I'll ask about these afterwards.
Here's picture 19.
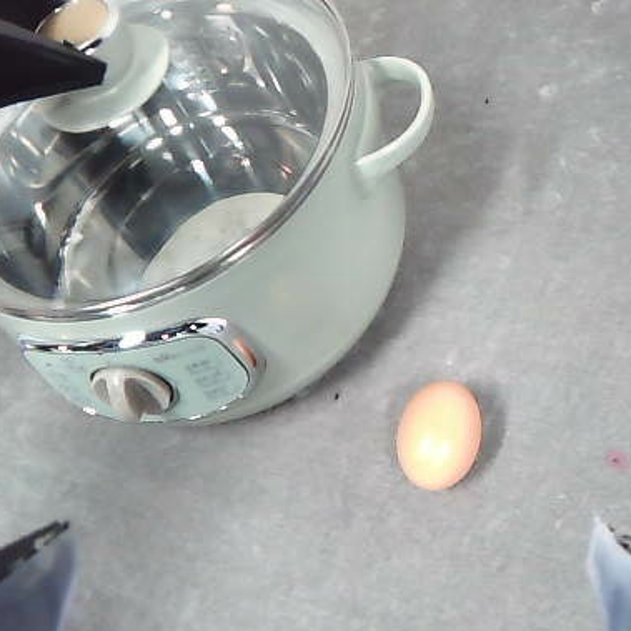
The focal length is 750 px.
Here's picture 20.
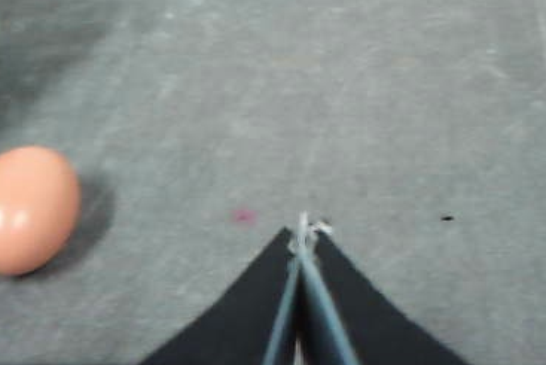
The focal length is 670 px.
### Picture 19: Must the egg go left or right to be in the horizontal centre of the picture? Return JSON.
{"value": "left"}

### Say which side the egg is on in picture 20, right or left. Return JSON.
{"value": "left"}

